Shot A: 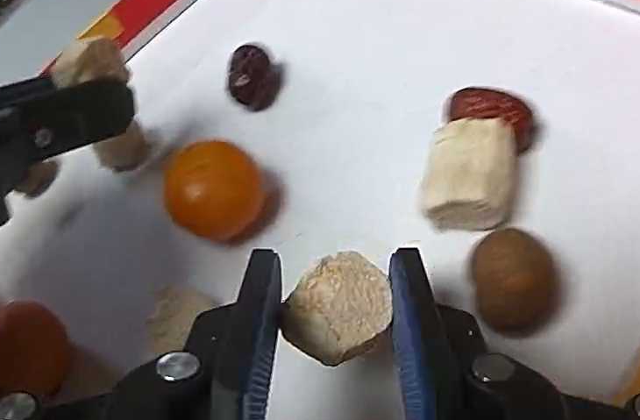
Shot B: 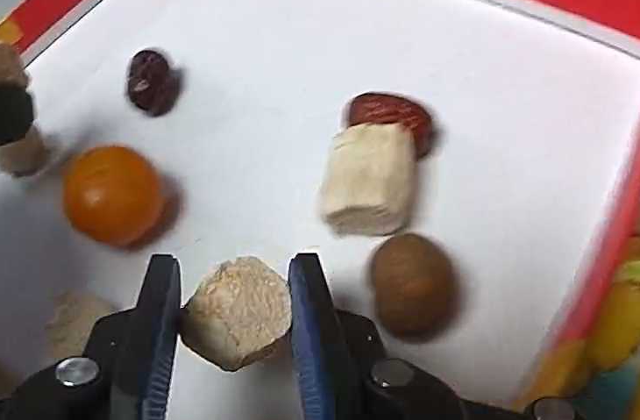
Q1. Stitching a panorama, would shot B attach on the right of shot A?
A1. yes

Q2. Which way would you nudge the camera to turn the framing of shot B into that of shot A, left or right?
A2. left

